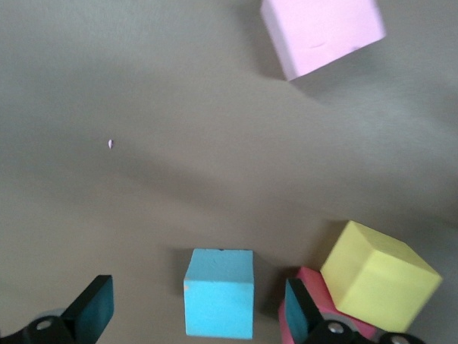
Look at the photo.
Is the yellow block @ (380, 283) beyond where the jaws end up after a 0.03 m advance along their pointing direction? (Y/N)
Y
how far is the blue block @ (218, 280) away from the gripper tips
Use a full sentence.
From the end effector fingertips to the blue block @ (218, 280) it is 0.092 m.
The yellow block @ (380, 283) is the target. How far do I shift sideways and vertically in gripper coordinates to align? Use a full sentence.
To line the gripper up with the yellow block @ (380, 283) in its own frame, it should move 0.141 m to the right and 0.027 m down.
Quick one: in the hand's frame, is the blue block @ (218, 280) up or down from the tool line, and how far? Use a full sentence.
For the arm to point straight at the blue block @ (218, 280), its up/down shift in the gripper's frame is 0.031 m down.
